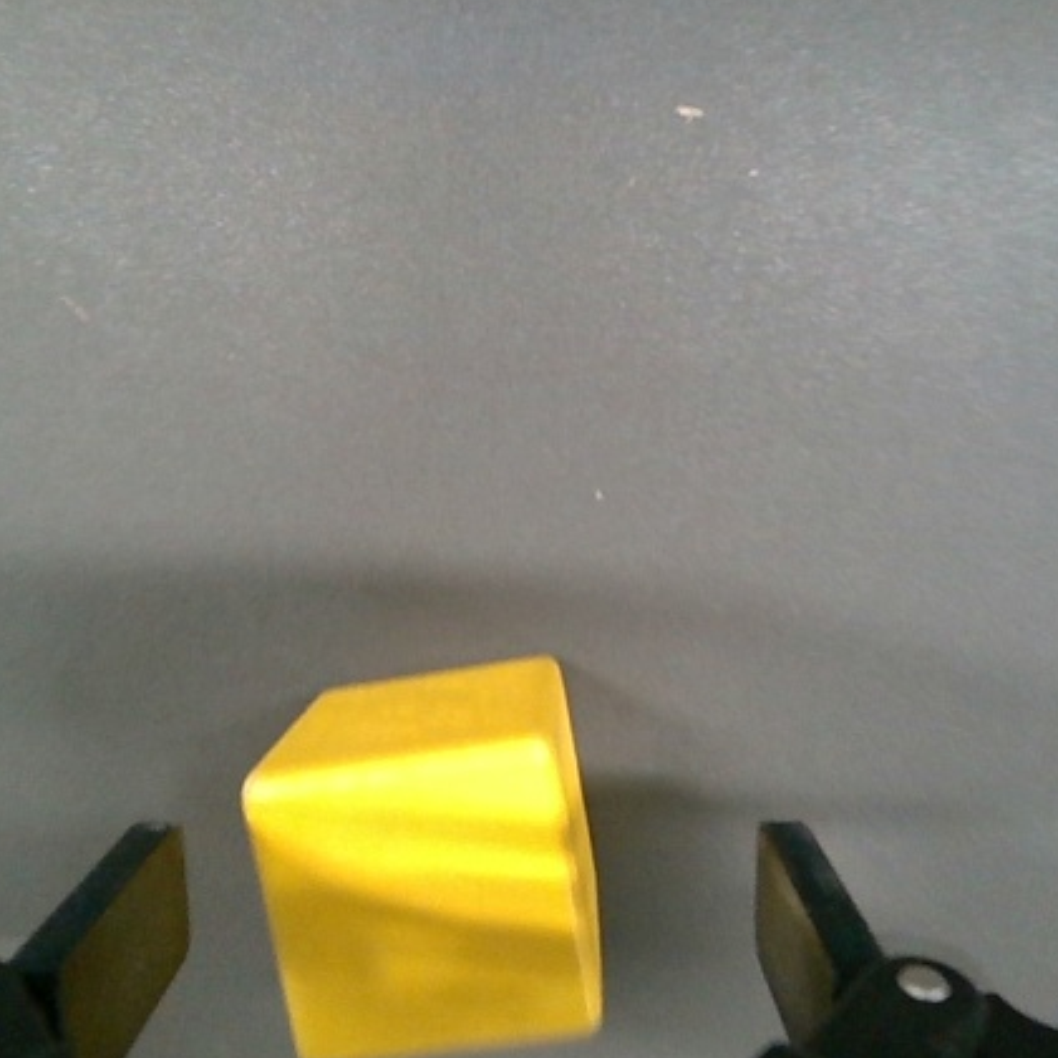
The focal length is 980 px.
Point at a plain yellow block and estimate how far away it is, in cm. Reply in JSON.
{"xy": [416, 817], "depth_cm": 13.9}
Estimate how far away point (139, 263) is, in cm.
19.1
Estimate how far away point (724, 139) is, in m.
0.186
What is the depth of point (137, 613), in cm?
19.7
